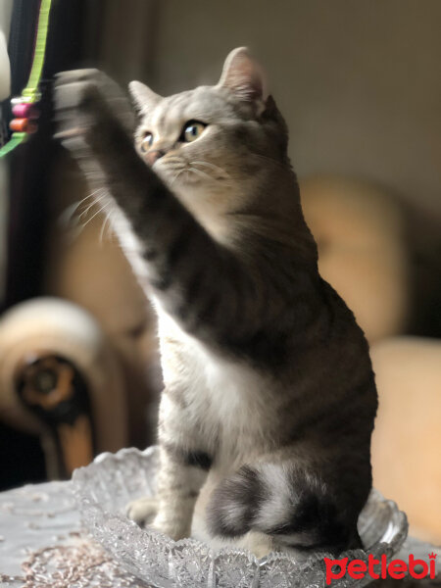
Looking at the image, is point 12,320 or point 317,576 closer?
point 317,576

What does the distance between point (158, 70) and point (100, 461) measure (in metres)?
0.41

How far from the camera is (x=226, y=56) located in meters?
0.53

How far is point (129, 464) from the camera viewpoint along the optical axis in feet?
2.32

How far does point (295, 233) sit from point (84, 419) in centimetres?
53

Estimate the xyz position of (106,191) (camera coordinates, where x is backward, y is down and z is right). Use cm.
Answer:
(-36, -6, -7)

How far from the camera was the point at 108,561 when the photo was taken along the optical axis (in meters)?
0.57

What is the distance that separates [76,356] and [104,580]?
367 mm

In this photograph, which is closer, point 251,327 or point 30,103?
point 251,327

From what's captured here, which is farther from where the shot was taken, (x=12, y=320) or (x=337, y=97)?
(x=12, y=320)

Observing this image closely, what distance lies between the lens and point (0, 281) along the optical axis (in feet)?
3.15

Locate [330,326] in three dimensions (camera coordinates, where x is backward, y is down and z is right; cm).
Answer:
(-48, 3, 9)

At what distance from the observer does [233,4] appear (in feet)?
1.90

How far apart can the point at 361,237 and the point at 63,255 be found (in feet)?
1.61

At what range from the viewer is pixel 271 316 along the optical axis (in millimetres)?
425

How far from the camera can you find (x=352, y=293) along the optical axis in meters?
0.55

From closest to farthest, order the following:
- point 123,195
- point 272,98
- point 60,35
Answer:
point 123,195 → point 272,98 → point 60,35

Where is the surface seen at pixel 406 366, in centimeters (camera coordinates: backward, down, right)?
(-62, 7, 19)

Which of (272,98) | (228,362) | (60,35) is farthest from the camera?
(60,35)

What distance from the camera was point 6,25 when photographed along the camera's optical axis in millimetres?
566

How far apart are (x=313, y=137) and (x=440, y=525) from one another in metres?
0.45

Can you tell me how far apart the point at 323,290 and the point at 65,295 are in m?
0.51

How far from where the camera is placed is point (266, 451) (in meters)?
0.48
